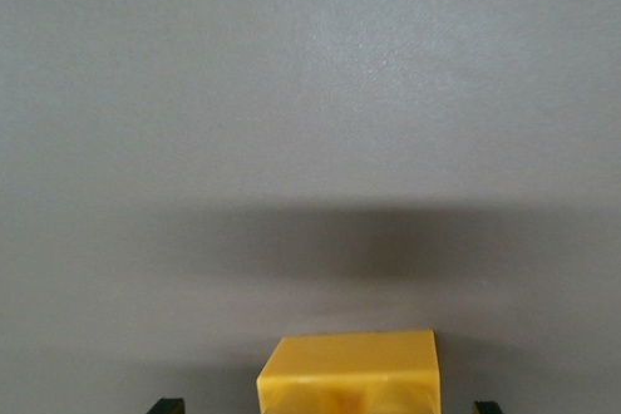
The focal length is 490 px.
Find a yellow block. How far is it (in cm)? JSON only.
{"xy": [359, 394], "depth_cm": 16.0}
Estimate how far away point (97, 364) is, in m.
0.21
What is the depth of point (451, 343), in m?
0.20
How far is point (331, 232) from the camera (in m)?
0.19
